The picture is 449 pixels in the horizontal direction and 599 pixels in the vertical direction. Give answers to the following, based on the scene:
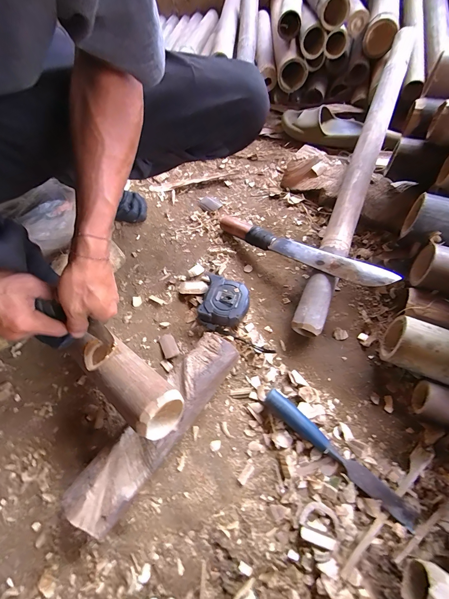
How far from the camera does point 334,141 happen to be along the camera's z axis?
70.9 centimetres

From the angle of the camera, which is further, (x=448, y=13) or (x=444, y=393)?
(x=448, y=13)

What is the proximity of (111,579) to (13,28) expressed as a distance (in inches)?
21.38

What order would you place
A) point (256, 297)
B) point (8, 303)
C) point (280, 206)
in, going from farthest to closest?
point (280, 206) > point (256, 297) > point (8, 303)

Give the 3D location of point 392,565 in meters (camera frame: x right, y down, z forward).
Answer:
(0.196, 0.309, 0.309)

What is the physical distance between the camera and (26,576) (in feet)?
1.022

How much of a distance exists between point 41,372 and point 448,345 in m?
0.610

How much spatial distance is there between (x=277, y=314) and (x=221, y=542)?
325 mm

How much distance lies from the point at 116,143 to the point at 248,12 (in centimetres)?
98.1

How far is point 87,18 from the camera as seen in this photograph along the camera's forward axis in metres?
0.203

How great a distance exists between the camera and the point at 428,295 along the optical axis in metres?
0.403

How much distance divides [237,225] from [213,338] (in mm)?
262

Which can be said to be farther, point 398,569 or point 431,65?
point 431,65

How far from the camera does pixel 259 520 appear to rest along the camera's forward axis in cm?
32.9

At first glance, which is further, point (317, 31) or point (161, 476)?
point (317, 31)

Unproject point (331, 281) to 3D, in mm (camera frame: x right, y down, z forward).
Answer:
(180, -31, 448)

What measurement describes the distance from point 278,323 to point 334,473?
227 millimetres

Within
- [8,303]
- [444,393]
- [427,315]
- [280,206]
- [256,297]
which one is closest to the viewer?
[8,303]

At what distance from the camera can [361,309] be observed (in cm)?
47.0

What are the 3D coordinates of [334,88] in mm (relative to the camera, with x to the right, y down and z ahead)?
(335, -643, 809)

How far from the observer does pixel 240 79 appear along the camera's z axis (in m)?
0.375

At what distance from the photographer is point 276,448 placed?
1.198 feet

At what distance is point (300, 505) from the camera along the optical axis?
13.19 inches
